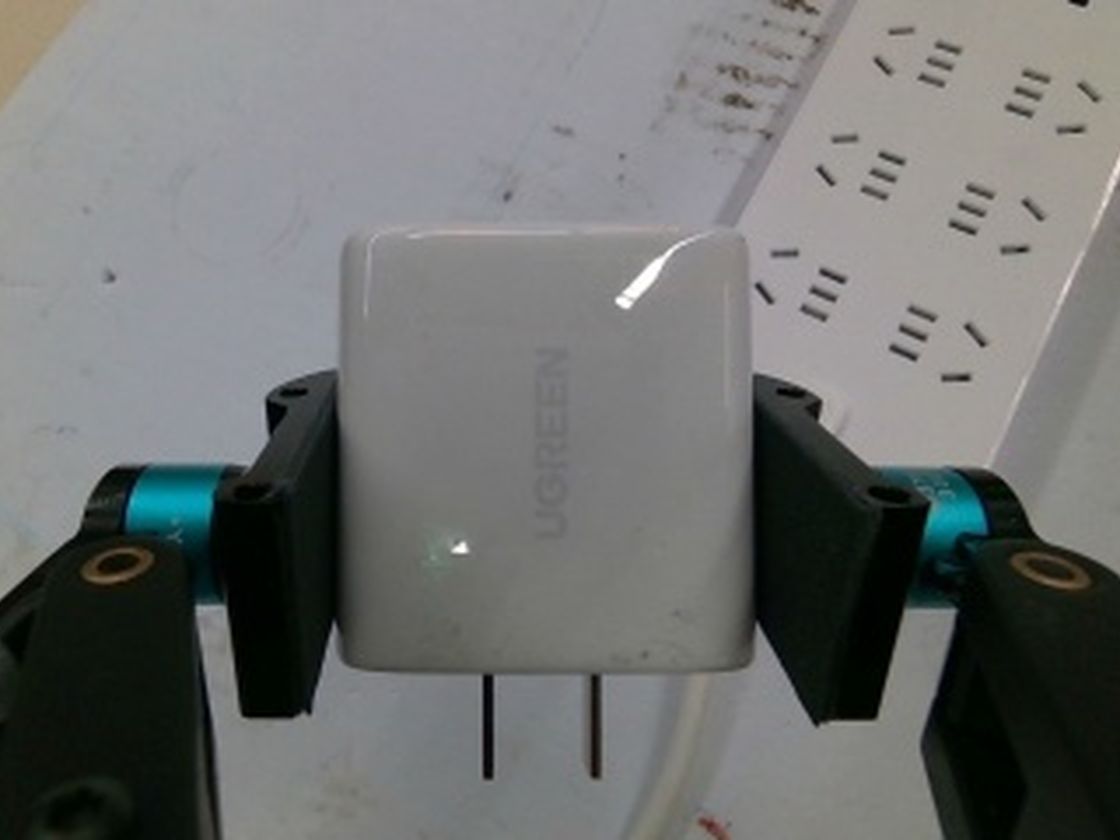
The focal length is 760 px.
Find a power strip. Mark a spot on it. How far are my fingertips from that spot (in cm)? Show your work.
Where the fingertips would meet: at (530, 470), depth ≈ 11.4 cm
Power strip: at (925, 201), depth ≈ 21.7 cm
Forward = object depth − fingertip depth = 21.7 − 11.4 = 10.3 cm
Right of the fingertips ≈ 12.2 cm
Down from the fingertips ≈ -7.0 cm
Distance = √(forward² + right² + down²) = √(10.3² + 12.2² + (-7.0)²) = 17.4 cm
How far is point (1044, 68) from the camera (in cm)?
22.3
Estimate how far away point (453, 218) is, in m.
0.268
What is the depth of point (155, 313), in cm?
27.3
